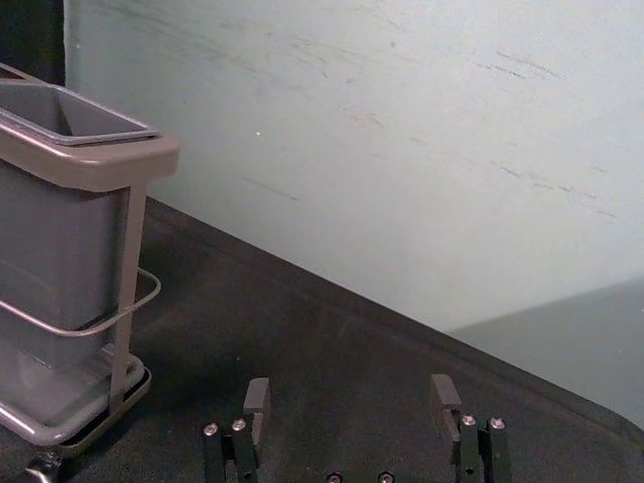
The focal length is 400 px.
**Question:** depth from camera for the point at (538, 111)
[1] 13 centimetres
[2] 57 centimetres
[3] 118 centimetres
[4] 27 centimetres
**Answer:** 2

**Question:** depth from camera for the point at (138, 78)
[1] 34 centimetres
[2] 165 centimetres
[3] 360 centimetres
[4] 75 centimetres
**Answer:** 4

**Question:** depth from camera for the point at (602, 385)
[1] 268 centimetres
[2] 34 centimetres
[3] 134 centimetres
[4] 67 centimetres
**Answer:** 4

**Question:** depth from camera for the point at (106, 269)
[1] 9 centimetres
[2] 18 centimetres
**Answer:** 2

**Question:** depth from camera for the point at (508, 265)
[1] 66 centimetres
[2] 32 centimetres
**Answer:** 1

